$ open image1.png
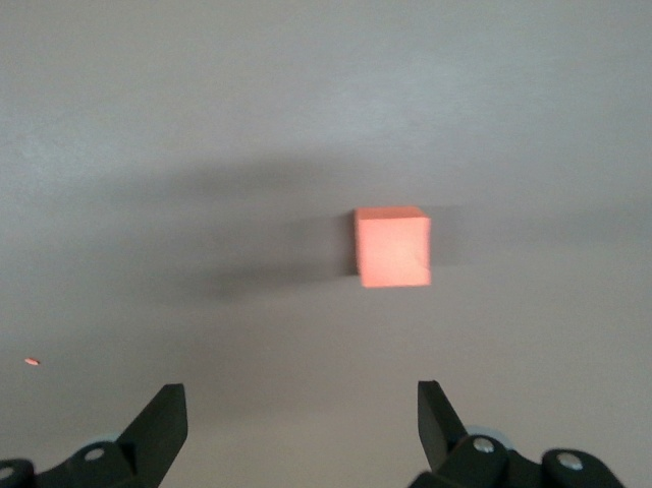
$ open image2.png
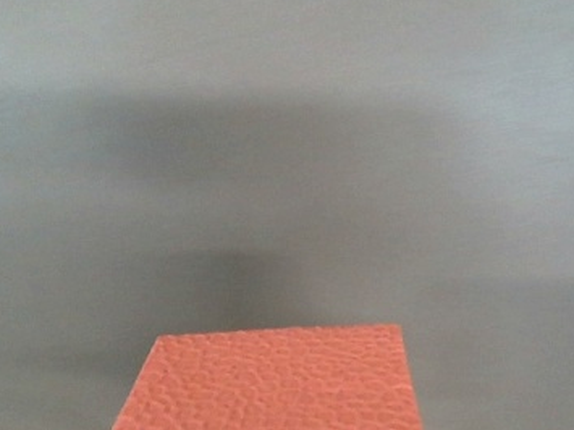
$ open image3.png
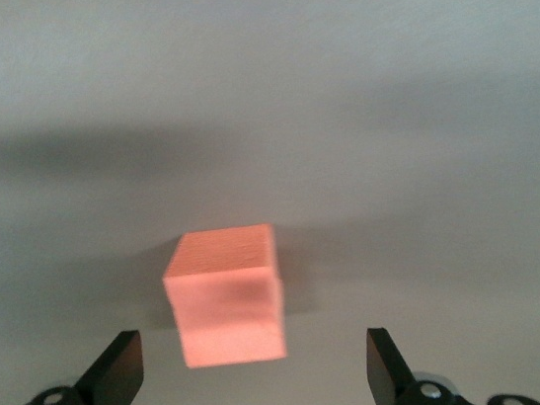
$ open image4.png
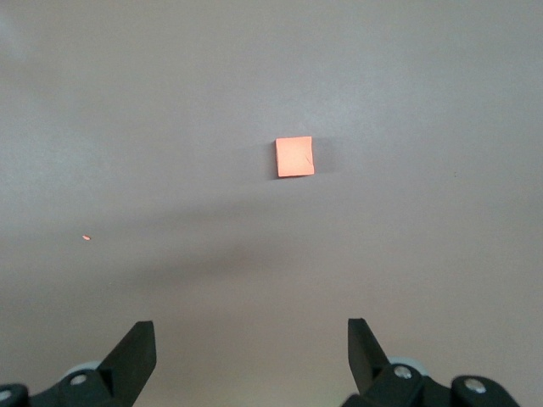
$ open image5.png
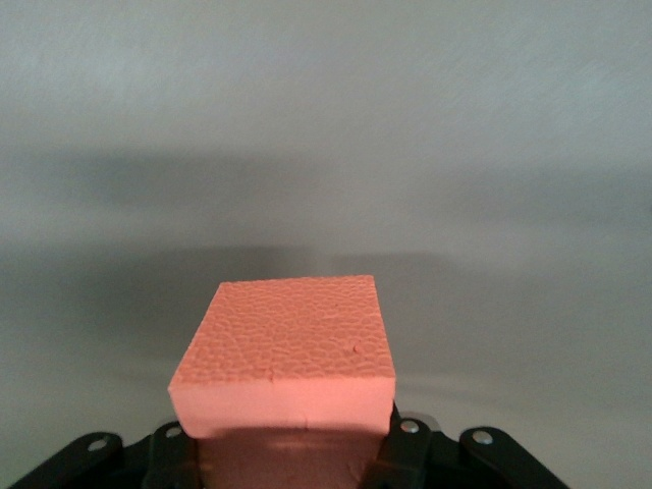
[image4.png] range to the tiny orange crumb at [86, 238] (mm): 632
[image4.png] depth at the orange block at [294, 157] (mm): 544
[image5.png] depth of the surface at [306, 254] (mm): 237
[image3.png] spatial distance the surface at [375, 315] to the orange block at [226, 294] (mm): 134
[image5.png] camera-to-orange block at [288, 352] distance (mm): 114
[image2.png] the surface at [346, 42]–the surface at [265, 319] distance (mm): 118
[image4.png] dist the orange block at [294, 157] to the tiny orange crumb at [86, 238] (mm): 431
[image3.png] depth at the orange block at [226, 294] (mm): 206
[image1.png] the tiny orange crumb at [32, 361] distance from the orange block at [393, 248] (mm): 436
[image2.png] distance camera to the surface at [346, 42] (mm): 246
